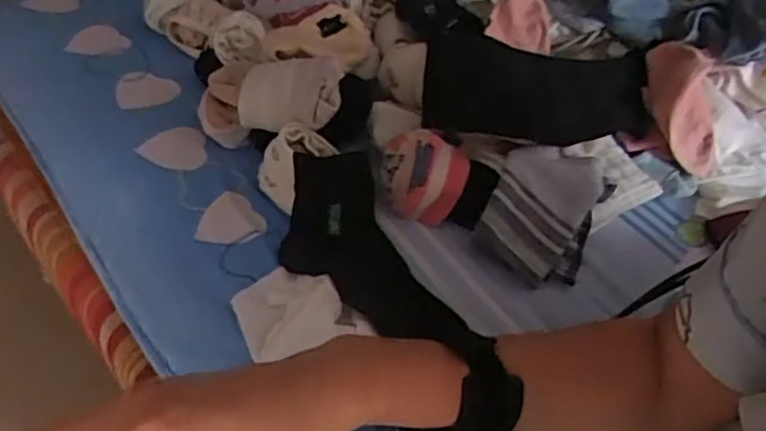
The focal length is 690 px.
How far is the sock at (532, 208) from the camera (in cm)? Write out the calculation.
Edge pixels: (560, 148), (519, 275)
Actual span ~ 12.0 cm
Span in the image = sqrt((560 - 519)**2 + (275 - 148)**2) = 133 px
Distance = focal length * actual span / span in the image = 690 * 12.0 / 133 = 62.3 cm
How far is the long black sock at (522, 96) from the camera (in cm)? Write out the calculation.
Edge pixels: (422, 87), (648, 112)
Actual span ~ 21.8 cm
Span in the image = sqrt((648 - 422)**2 + (112 - 87)**2) = 227 px
Distance = focal length * actual span / span in the image = 690 * 21.8 / 227 = 66.3 cm
